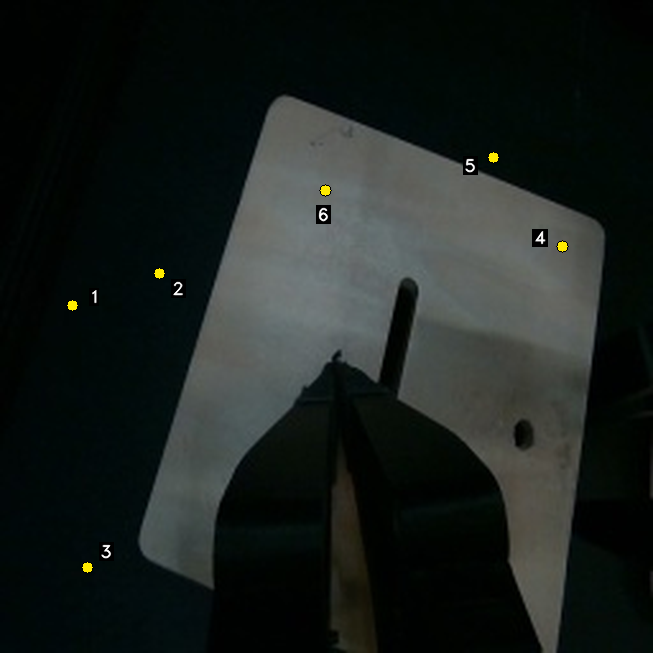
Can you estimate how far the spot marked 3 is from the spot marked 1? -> 0.11 metres
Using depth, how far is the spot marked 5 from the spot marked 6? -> 0.14 metres
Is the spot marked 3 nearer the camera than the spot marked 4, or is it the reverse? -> The spot marked 4
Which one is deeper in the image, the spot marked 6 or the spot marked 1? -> The spot marked 1
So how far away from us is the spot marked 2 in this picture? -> 0.23 metres
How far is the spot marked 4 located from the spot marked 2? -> 0.20 metres
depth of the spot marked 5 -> 0.24 metres
